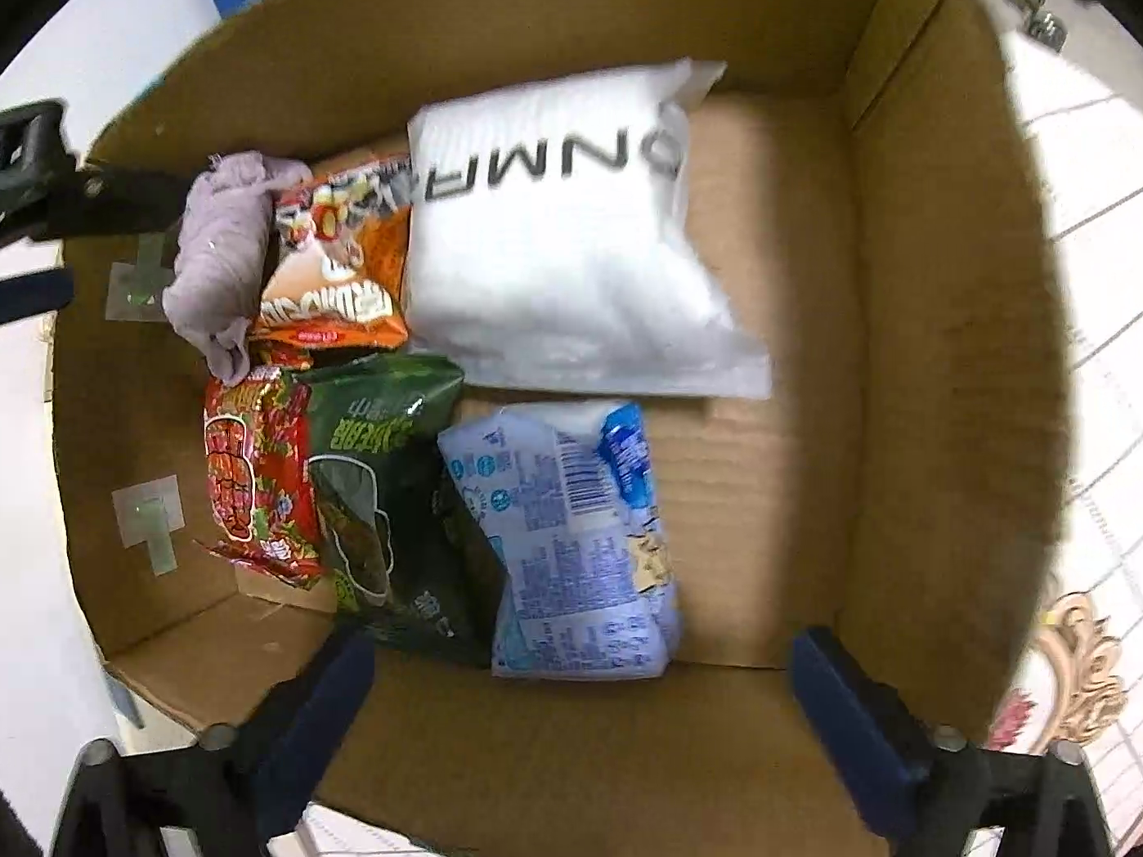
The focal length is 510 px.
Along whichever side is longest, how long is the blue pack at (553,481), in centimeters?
9.4
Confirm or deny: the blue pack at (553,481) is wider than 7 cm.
No.
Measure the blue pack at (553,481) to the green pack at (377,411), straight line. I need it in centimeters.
6.5
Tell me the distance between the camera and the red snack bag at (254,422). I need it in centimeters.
17.6
